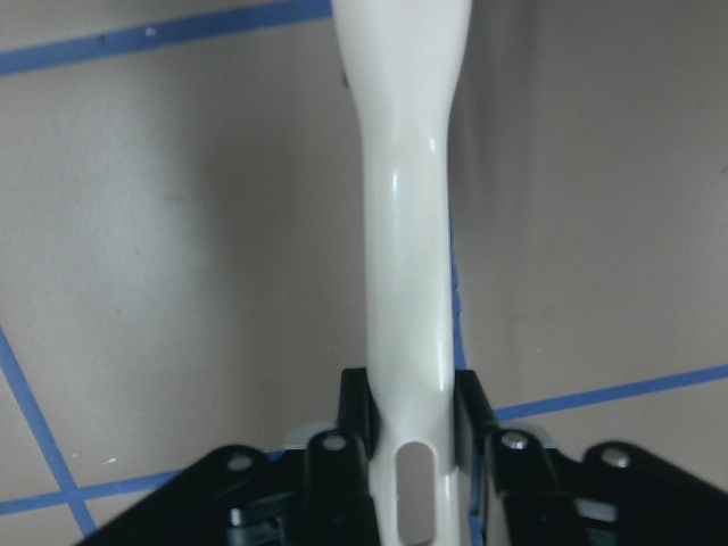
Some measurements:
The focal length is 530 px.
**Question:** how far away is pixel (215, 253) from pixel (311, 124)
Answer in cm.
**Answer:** 8.1

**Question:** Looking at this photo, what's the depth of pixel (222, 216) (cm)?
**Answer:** 26.4

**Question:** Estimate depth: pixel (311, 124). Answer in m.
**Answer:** 0.252

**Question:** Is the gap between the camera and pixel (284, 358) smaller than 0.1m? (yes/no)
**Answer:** no

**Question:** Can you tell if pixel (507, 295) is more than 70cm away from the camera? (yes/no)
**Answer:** no

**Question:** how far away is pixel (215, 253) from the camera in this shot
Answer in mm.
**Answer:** 271

